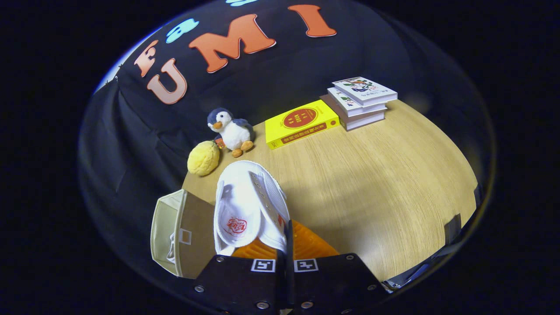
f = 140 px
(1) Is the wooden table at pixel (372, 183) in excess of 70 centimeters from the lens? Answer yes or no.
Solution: No
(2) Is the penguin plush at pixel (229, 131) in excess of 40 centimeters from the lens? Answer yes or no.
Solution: Yes
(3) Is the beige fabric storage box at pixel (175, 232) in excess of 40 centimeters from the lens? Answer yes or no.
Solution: No
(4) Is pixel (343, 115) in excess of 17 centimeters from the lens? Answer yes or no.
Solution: Yes
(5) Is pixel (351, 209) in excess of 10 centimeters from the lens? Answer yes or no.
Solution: Yes
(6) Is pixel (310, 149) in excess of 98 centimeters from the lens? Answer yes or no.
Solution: No
